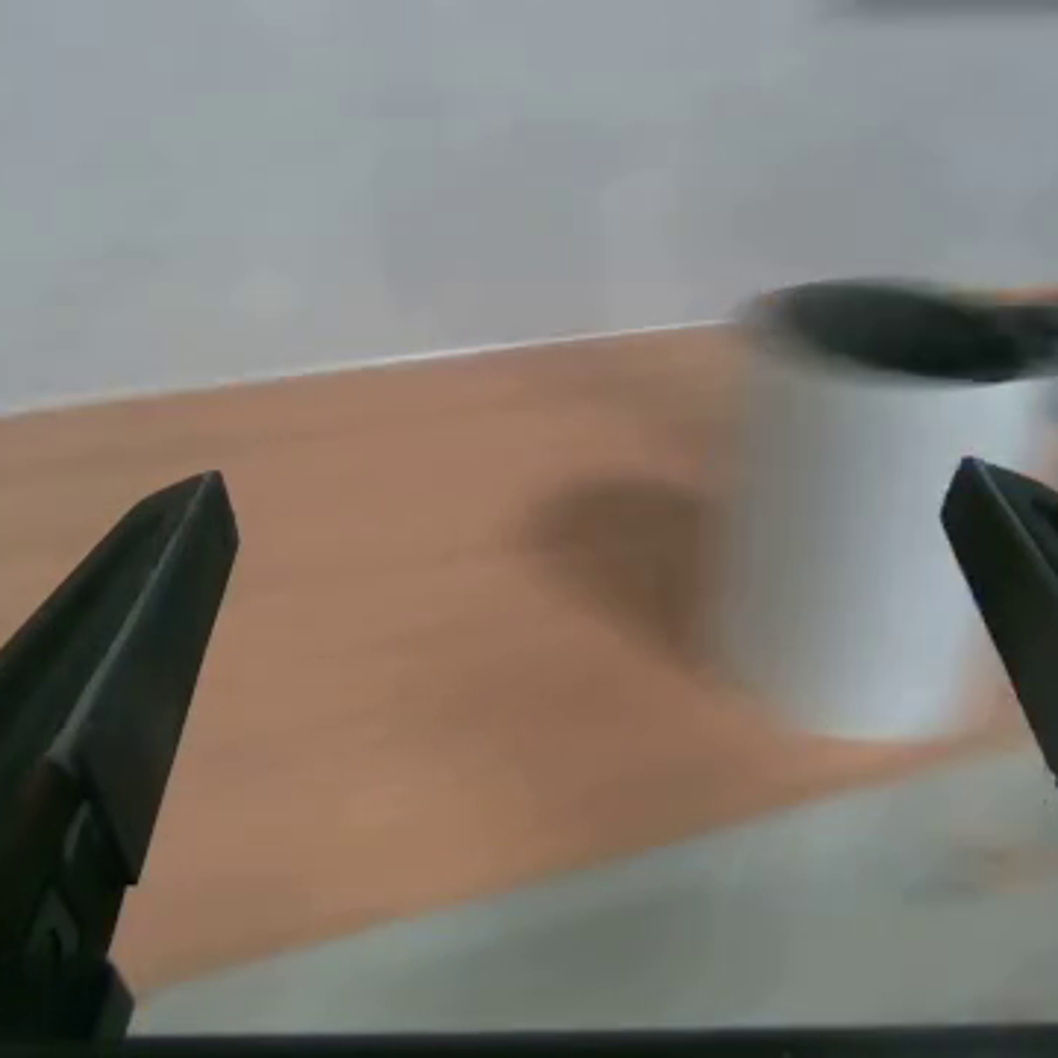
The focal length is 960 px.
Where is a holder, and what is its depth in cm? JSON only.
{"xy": [862, 504], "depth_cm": 42.5}
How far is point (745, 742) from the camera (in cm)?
49.0
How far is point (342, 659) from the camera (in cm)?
54.3
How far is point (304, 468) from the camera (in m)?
0.737
